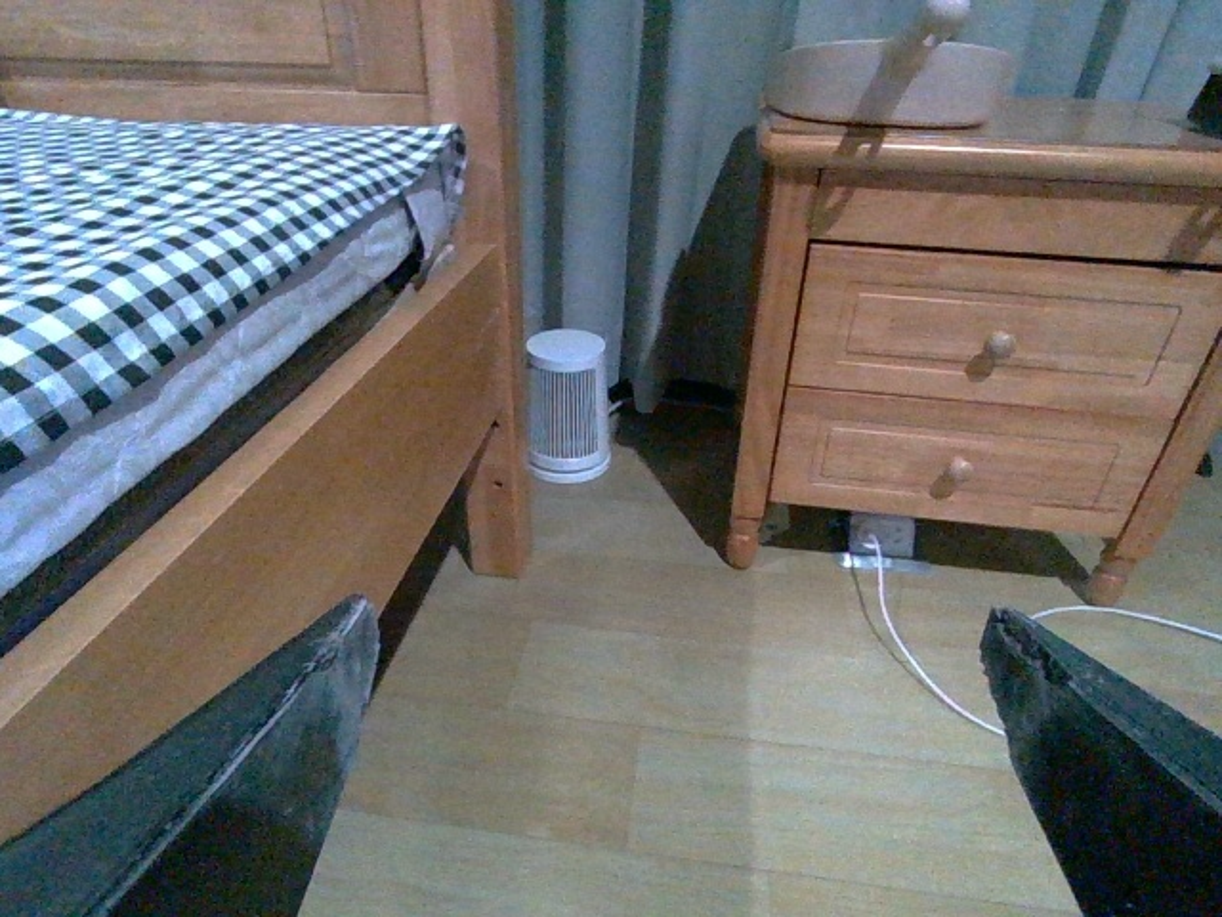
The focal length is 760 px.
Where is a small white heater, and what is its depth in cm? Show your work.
Position in the image: (568, 402)
Opposite edges: (566, 329), (571, 481)
Size in the image = sqrt((571 - 566)^2 + (481 - 329)^2) = 152 px
Actual size: about 20.8 cm
Distance from the camera = focal length * actual size / size in the image = 760 * 20.8 / 152 = 104.0 cm
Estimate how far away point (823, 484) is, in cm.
84.4
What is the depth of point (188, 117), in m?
0.638
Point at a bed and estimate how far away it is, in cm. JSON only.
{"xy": [193, 230], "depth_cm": 33.5}
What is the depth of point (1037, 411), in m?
0.754
